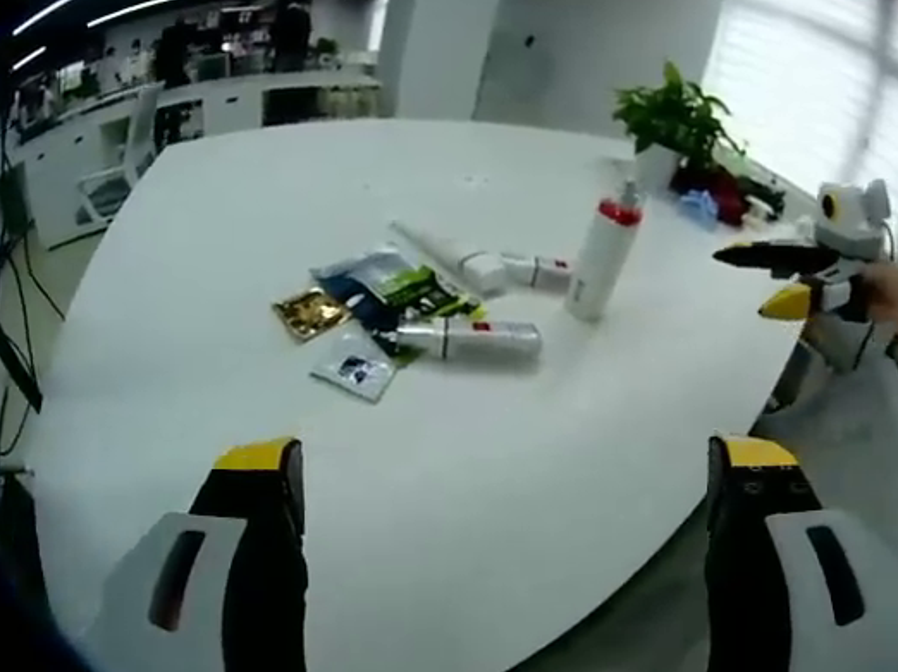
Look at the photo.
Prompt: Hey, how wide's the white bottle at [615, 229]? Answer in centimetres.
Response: 4.3 centimetres.

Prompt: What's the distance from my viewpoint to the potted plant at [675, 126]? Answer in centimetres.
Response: 81.7 centimetres.

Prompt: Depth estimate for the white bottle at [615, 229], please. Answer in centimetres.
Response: 32.7 centimetres.

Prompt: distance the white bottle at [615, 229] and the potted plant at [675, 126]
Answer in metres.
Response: 0.718 metres.

